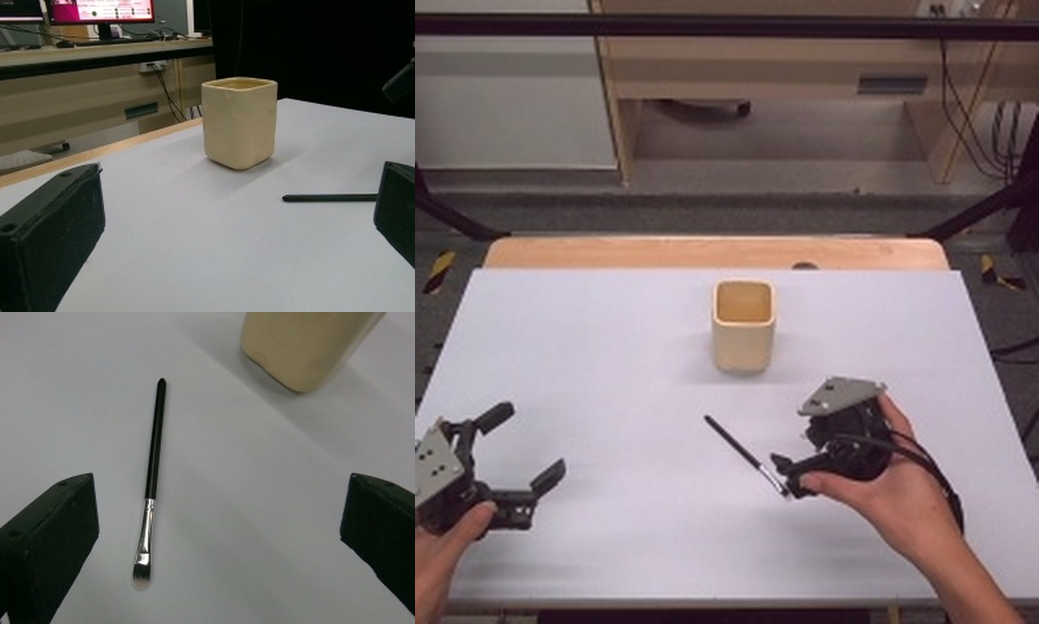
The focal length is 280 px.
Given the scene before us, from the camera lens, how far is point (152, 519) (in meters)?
0.18

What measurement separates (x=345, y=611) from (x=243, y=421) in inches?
5.67

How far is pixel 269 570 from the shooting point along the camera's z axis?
17.8 centimetres

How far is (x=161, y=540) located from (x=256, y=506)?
6.8cm

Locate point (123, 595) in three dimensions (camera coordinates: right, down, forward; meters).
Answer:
(-0.048, 0.073, 0.160)

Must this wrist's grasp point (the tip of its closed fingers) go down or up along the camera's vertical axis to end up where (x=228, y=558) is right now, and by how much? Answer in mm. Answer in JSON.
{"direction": "down", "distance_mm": 50}

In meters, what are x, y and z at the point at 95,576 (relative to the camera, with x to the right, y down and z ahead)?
(-0.066, 0.063, 0.161)

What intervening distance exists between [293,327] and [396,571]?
0.17 m

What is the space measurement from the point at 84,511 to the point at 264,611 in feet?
0.43

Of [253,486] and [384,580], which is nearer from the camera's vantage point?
[384,580]

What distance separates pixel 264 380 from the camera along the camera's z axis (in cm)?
24.4

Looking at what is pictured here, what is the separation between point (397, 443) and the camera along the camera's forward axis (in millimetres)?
236

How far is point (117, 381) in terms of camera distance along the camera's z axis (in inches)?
8.72

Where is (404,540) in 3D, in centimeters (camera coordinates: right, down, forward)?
(5.0, 1.8, 7.4)

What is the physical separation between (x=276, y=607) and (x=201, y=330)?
23.2cm

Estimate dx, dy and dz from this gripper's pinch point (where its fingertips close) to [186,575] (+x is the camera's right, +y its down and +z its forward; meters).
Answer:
(-0.016, 0.058, 0.057)

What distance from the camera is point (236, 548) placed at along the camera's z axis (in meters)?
0.18

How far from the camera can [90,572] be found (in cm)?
16.1

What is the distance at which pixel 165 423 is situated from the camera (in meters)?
0.21

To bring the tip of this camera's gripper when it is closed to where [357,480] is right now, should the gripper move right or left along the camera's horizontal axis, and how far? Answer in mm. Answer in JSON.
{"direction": "right", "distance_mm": 43}

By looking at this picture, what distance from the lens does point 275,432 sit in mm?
223

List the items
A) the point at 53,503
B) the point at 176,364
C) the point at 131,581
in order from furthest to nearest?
the point at 176,364 → the point at 131,581 → the point at 53,503

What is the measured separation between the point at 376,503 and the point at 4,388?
24.6 cm

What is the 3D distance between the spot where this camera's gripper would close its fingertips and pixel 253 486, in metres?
0.09

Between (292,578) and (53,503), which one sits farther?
(292,578)

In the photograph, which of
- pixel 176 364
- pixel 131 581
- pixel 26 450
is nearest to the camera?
pixel 131 581

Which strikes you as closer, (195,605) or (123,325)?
(195,605)
